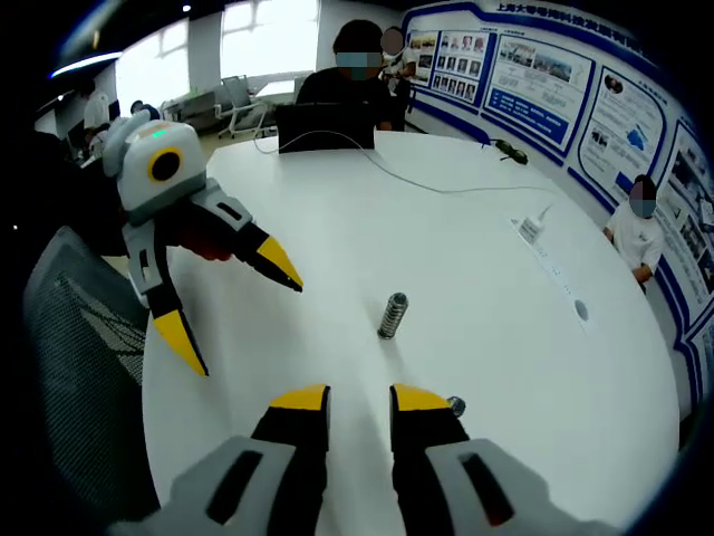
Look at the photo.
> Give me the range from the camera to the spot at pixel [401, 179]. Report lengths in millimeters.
Around 417 mm.
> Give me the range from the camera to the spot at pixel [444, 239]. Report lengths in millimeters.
Around 313 mm.
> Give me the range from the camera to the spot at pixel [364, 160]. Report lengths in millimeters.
Around 458 mm.
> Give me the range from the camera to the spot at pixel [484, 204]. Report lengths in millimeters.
Around 398 mm.
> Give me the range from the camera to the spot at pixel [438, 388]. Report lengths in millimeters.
Around 185 mm.
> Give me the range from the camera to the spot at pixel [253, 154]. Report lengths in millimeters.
Around 459 mm.
